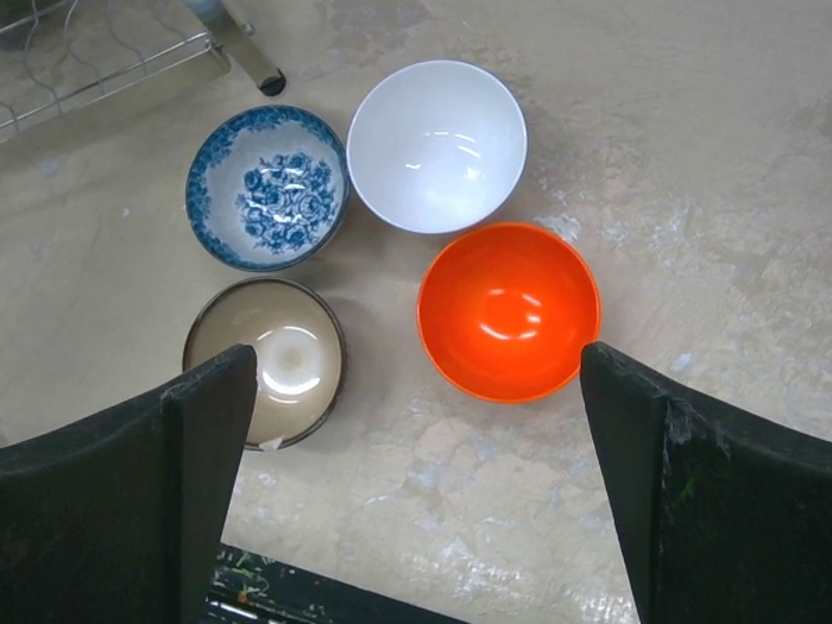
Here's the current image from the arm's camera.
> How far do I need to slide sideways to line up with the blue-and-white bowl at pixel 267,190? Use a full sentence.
To be in line with the blue-and-white bowl at pixel 267,190, the fingertips should slide 11.7 cm to the left.
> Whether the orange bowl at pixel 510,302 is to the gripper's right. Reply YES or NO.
YES
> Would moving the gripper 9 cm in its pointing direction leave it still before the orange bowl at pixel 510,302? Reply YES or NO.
YES
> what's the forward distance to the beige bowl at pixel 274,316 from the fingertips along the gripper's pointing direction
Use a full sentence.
The gripper's remaining advance to be level with the beige bowl at pixel 274,316 is 15.4 cm.
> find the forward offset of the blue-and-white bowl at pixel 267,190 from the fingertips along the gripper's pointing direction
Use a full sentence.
Ignoring sideways offset, the blue-and-white bowl at pixel 267,190 is ahead of the fingertips along the gripper's axis by 24.7 cm.
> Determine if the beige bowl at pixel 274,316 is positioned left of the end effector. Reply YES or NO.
YES
